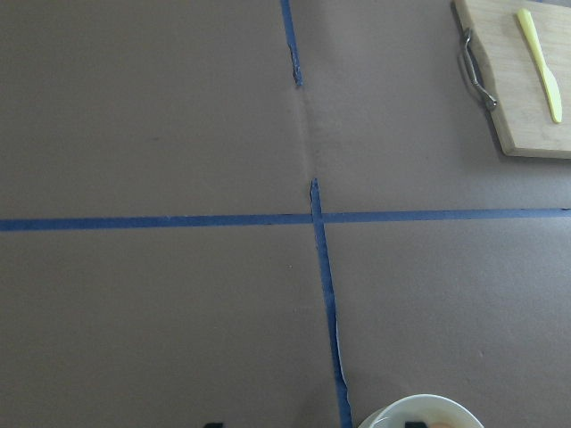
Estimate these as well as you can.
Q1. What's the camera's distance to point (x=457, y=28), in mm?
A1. 531 mm

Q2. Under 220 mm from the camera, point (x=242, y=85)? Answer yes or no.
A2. No

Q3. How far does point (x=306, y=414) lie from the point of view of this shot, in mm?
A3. 322 mm

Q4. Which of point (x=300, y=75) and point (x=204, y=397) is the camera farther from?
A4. Point (x=300, y=75)

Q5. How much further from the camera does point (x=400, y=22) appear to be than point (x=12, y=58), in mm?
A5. 145 mm

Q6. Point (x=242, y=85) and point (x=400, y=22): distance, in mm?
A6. 231 mm

